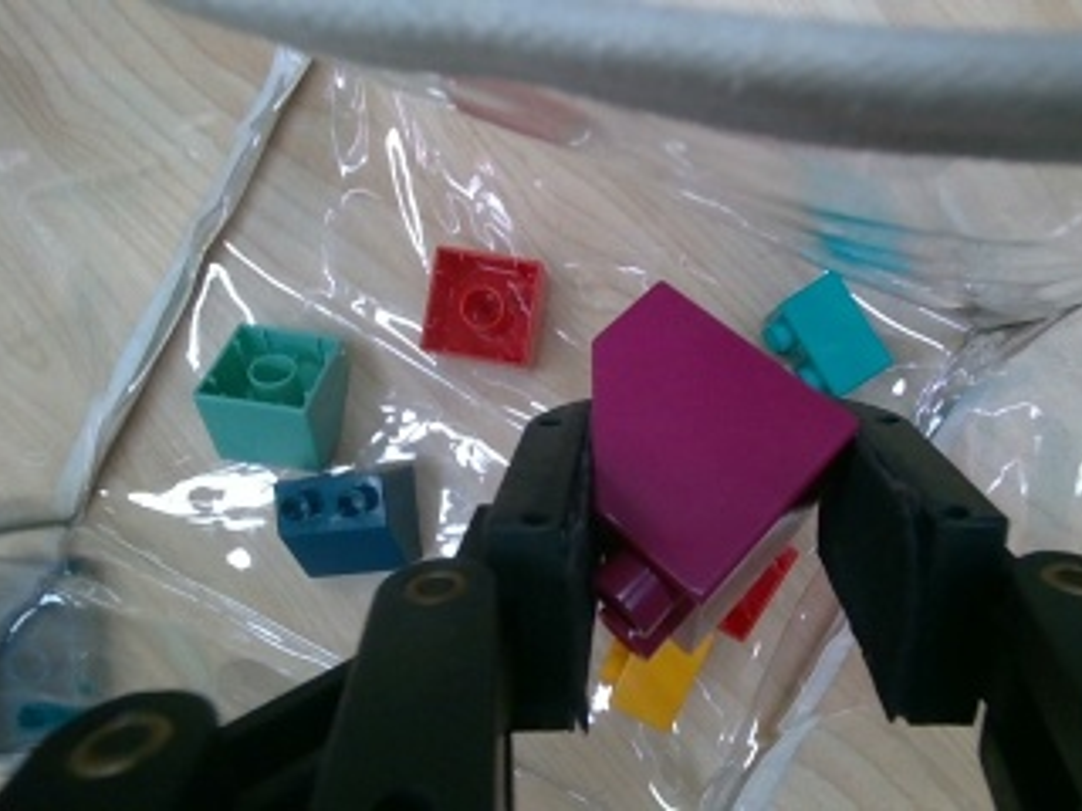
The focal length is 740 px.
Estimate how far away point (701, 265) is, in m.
0.235
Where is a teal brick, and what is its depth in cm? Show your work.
Pixel: (826, 336)
Edge pixels: (792, 294), (854, 387)
Size in pixels = √((854 - 792)² + (387 - 294)²) = 112 px
Actual size ≈ 3.1 cm
Depth = focal length · actual size / size in pixels = 740 · 3.1 / 112 = 20.5 cm
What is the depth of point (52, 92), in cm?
23.3
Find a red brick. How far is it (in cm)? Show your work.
Pixel: (485, 305)
Edge pixels: (430, 297), (540, 315)
Size in pixels = √((540 - 430)² + (315 - 297)²) = 111 px
Actual size ≈ 3.3 cm
Depth = focal length · actual size / size in pixels = 740 · 3.3 / 111 = 22.0 cm
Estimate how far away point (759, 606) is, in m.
0.212
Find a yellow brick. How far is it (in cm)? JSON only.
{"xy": [661, 680], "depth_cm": 20.6}
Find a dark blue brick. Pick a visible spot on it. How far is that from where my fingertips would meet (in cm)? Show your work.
Where the fingertips would meet: pixel (709, 461), depth ≈ 11.2 cm
Dark blue brick: pixel (343, 518), depth ≈ 20.8 cm
Forward = object depth - fingertip depth = 20.8 - 11.2 = 9.6 cm
Right of the fingertips ≈ -9.6 cm
Down from the fingertips ≈ 2.3 cm
Distance = √(forward² + right² + down²) = √(9.6² + (-9.6)² + 2.3²) = 13.8 cm
